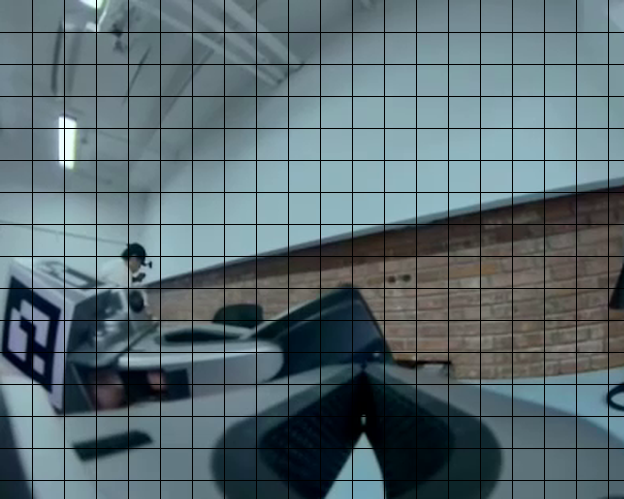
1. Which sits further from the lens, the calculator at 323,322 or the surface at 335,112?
the surface at 335,112
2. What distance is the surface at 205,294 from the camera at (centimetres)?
213.6 cm
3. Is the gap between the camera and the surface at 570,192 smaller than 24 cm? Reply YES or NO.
NO
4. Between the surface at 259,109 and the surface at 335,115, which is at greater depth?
the surface at 259,109
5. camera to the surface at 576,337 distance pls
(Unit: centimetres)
46.9 cm
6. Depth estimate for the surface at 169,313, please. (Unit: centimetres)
278.0 cm
